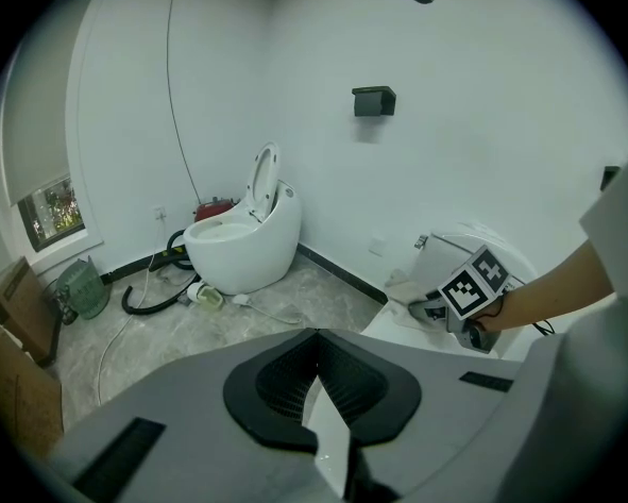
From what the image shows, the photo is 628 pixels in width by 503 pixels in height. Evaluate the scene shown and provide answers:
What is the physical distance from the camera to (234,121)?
1.05 metres

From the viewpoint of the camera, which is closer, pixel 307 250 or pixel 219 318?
pixel 219 318

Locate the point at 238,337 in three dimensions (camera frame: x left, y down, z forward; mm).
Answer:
(377, 432, 712)

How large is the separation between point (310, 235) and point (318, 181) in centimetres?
41.8

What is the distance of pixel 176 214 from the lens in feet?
3.58

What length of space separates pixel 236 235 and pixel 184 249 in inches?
36.55

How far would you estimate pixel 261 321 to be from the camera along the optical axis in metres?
0.81

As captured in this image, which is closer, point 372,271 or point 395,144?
point 395,144

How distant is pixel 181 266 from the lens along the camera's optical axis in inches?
41.99

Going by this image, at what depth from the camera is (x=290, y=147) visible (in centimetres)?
106.5

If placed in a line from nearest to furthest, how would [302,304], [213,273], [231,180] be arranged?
[213,273] → [302,304] → [231,180]

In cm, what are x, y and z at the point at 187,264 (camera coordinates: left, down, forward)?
(101.6, 10.9, 110.4)

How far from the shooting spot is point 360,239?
0.95 m

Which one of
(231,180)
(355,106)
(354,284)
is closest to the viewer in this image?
(355,106)

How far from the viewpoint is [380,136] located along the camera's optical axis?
2.123 ft

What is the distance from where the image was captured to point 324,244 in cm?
117.5

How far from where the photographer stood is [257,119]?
3.807 feet

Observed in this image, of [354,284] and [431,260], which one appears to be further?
[354,284]

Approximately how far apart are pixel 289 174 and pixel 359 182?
0.61m

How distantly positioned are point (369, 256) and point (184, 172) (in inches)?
59.87

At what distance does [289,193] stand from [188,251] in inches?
24.19

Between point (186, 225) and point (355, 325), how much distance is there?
1526 mm

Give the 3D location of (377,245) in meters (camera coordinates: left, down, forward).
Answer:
(-0.365, -0.036, 0.881)
